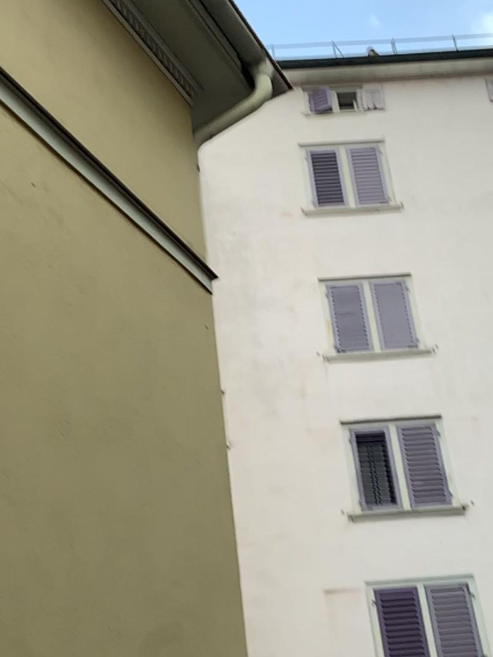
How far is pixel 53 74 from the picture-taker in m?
4.64

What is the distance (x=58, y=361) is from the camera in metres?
3.87

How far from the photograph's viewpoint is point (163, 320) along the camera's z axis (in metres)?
4.93

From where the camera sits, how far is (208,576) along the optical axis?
4.50 m

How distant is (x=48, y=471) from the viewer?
3581 millimetres

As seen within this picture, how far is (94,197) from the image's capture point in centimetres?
461

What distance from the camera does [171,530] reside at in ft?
14.1

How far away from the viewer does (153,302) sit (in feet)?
16.1
